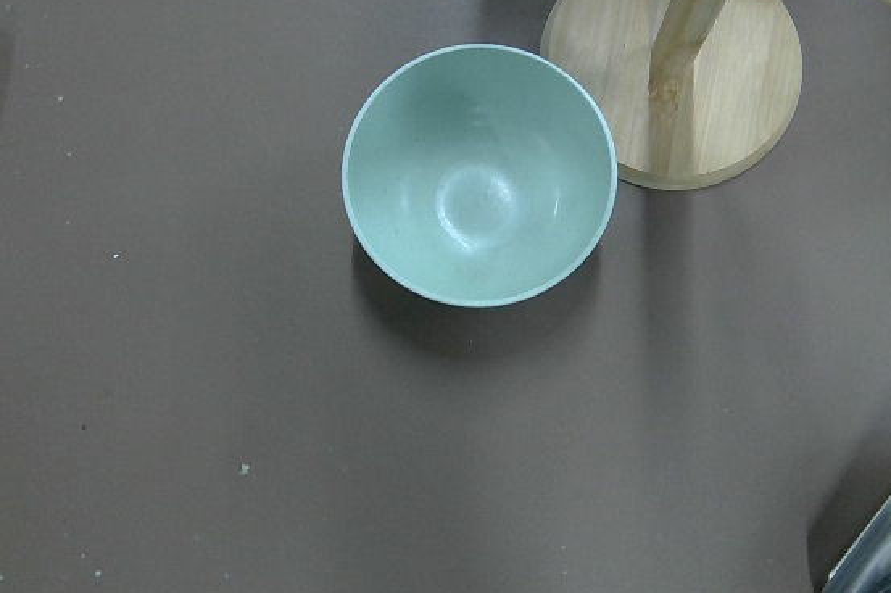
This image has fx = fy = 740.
To fit around the green bowl at pixel (x=477, y=173), the fingers should spread 13.4 centimetres.
From the viewpoint of this photo, the green bowl at pixel (x=477, y=173) is 41.4 centimetres away.
